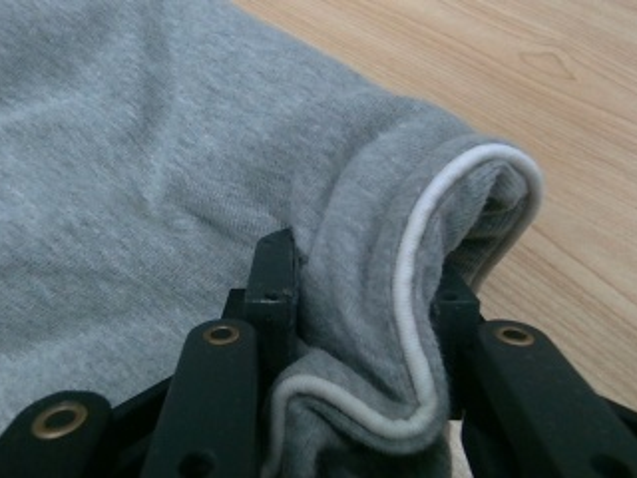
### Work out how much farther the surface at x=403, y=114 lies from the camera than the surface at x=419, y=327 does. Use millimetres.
21

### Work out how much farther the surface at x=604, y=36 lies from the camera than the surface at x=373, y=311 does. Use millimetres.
103

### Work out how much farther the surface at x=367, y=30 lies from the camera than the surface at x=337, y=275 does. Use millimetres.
97

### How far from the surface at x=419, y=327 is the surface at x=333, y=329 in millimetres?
15

